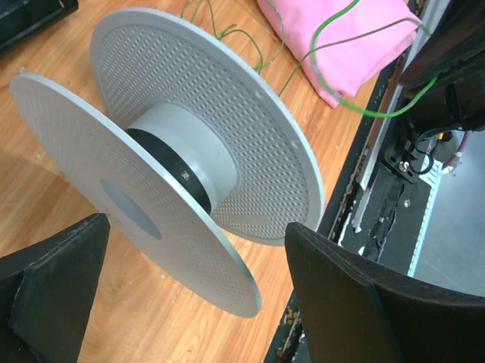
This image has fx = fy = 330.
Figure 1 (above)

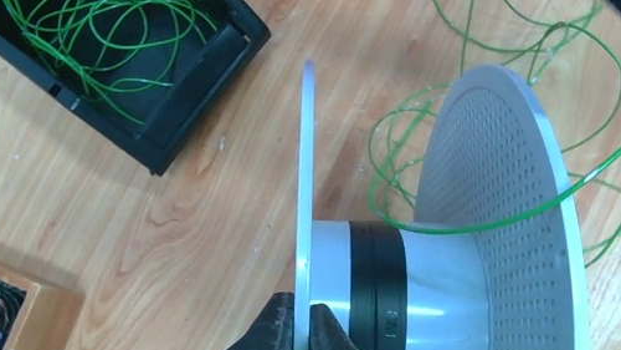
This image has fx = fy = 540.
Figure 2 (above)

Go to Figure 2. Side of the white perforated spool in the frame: right.
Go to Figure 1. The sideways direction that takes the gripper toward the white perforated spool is left.
